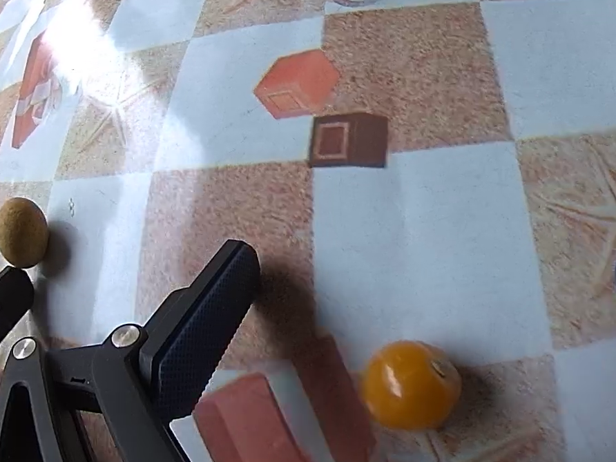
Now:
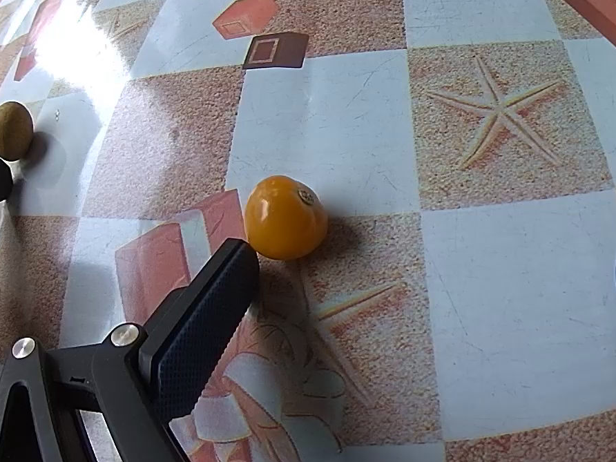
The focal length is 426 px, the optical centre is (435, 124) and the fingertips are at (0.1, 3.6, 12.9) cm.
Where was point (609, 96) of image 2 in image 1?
out of view
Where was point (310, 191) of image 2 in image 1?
[440, 357]
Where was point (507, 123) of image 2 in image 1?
out of view
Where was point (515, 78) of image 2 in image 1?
out of view
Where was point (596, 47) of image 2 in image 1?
out of view
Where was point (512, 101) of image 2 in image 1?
out of view
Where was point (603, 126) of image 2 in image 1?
out of view
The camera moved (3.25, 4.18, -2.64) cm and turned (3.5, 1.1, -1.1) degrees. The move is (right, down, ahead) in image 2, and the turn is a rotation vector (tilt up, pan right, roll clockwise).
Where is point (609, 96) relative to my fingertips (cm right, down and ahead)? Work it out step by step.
Same point in image 1: out of view, so can't triangulate
Depth by eye ≈ 14.2 cm
Right of the camera ≈ 6.2 cm
Down from the camera ≈ -1.0 cm
Offset = (right, down, depth) − fingertips = (6.2, -1.0, 14.2) − (0.1, 3.6, 12.9) = (6.1, -4.6, 1.3) cm
Is that point where the fingertips would close? no
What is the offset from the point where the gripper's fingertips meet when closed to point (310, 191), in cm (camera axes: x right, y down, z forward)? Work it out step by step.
Same point in image 1: (440, 357)
Lens distortion: too large to triangulate
Depth by eye ≈ 11.0 cm
Right of the camera ≈ -3.4 cm
Down from the camera ≈ 1.8 cm
Offset = (right, down, depth) − fingertips = (-3.4, 1.8, 11.0) − (0.1, 3.6, 12.9) = (-3.5, -1.8, -1.9) cm
Is that point where the fingertips would close? no
